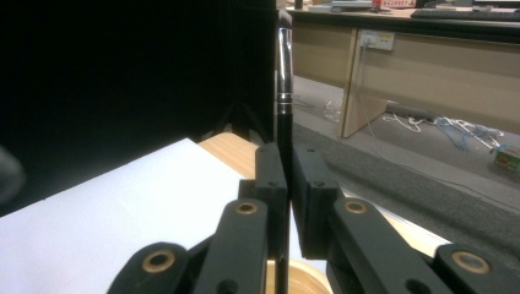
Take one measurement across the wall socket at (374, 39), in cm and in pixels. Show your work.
Real span ≈ 18.1 cm
Opposite edges: (359, 37), (393, 42)
Span in the image = √((393 − 359)² + (42 − 37)²) = 34 px
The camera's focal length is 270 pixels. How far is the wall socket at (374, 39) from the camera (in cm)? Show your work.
Distance = focal length × real span ÷ span in the image = 270 × 18.1 ÷ 34 = 143.7 cm
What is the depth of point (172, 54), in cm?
100.8
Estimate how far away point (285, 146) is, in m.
0.11
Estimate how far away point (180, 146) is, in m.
0.51
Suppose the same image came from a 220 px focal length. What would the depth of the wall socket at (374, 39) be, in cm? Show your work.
Distance = focal length × real span ÷ span in the image = 220 × 18.1 ÷ 34 = 117.1 cm
